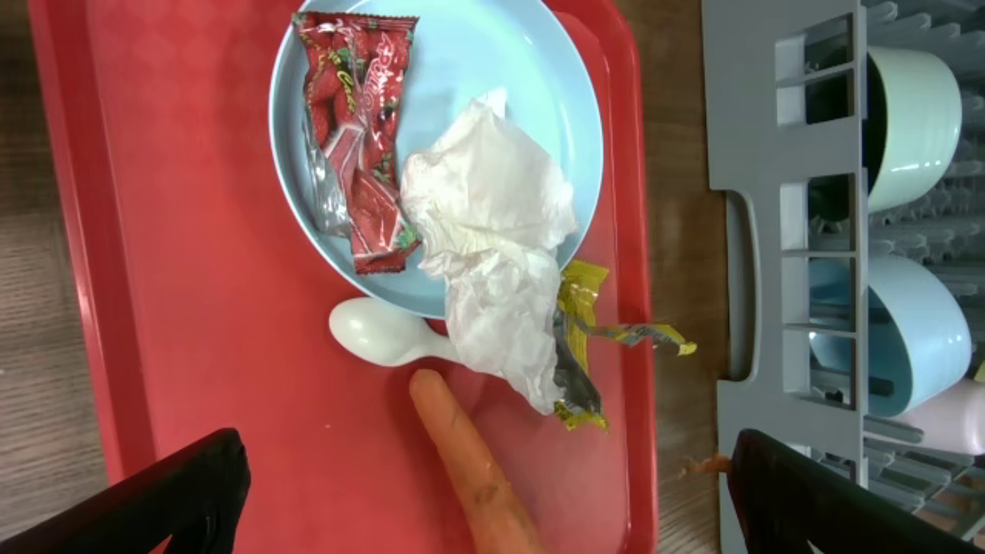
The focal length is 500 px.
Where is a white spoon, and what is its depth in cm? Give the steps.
Position in the image: (377, 331)
Opposite edges: (331, 313), (436, 356)
Size in pixels = √((436 - 331)² + (356 - 313)²) = 113 px
Actual size ≈ 6.0 cm
Depth = focal length · actual size / size in pixels = 500 · 6.0 / 113 = 26.5 cm
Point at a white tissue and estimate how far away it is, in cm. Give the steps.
Position in the image: (487, 193)
Opposite edges: (453, 123), (554, 369)
Size in pixels = √((554 - 453)² + (369 - 123)²) = 266 px
Actual size ≈ 13.2 cm
Depth = focal length · actual size / size in pixels = 500 · 13.2 / 266 = 24.8 cm
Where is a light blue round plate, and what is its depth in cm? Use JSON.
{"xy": [490, 45], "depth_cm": 27.8}
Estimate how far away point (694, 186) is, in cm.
37.7
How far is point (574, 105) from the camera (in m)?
0.296
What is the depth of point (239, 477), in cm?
9.3
